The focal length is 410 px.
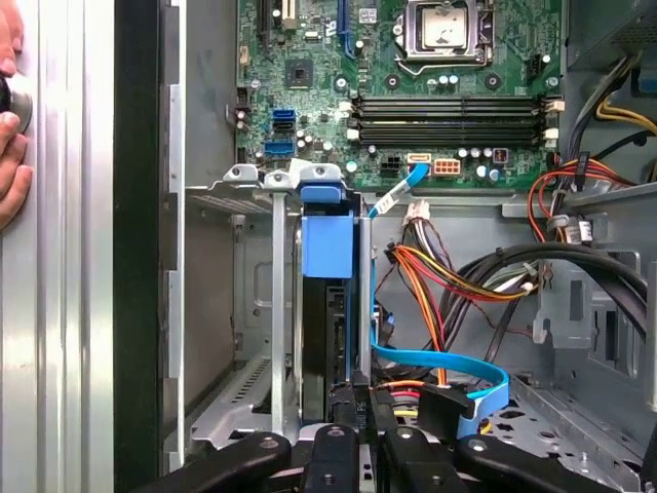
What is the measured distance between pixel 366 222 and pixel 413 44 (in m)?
0.197

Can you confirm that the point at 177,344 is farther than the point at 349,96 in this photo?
No

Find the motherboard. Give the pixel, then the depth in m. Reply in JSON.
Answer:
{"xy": [309, 73], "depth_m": 0.316}

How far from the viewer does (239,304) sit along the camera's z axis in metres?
0.335

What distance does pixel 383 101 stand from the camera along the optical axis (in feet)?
1.014

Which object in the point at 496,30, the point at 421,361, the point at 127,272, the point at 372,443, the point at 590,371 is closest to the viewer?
the point at 372,443

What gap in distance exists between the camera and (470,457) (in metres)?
0.105

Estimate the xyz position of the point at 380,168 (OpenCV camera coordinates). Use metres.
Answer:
(0.040, -0.064, 0.313)

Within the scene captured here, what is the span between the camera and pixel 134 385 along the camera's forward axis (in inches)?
6.43

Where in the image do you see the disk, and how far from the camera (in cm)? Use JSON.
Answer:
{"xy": [326, 245], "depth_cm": 17.5}

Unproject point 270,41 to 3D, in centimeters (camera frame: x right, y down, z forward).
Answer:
(-4.6, -16.6, 31.9)

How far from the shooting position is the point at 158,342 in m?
0.163

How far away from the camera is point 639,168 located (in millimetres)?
313

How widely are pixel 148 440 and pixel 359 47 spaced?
0.944 feet

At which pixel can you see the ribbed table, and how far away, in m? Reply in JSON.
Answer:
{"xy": [61, 308], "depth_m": 0.349}

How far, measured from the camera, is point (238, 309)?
1.099ft

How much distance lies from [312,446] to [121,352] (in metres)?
0.095

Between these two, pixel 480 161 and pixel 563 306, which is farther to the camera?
pixel 480 161

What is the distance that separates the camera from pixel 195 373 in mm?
229

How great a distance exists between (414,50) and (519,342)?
24.4 centimetres
